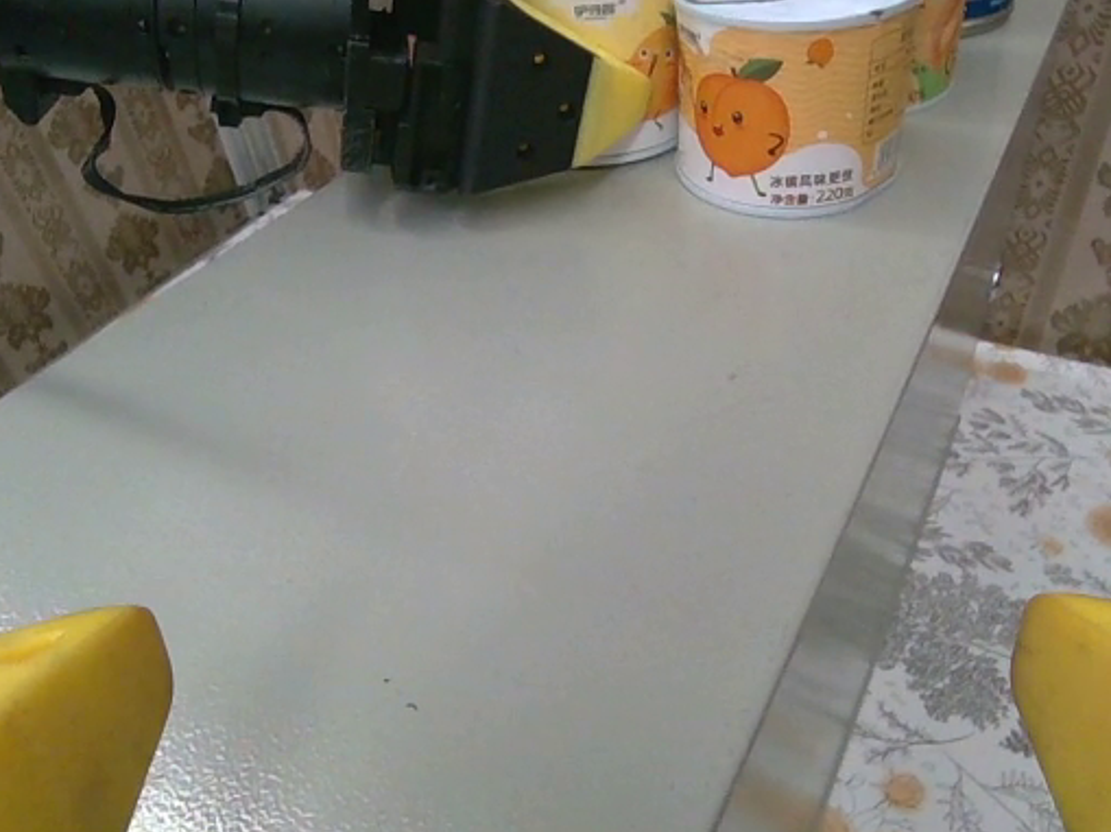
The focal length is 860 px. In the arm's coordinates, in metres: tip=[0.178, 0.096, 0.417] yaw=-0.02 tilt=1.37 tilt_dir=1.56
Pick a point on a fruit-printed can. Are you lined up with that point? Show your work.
Fruit-printed can: pixel (795, 29)
Going straight down, the gripper lands: below the picture
Error right in the picture ~ 0.060 m
Error up in the picture ~ 0.175 m
Picture right, in the arm's axes = (cos(yaw), sin(yaw)) = (cos(-0.02), sin(-0.02)) = (1.000, -0.020)
Picture up, in the arm's axes = (-sin(yaw), cos(yaw)) = (0.020, 1.000)
Move = error right * picture right + error up * picture up = 0.060 * (1.000, -0.020) + 0.175 * (0.020, 1.000) = (0.064, 0.174) m
Goal = tip + move = (0.178, 0.096) + (0.064, 0.174) = (0.242, 0.270) m
Length of the move = sqrt(0.064**2 + 0.174**2) = 0.185 m
Lined up (within 0.02 m)? 0.185 >= 0.02, so no
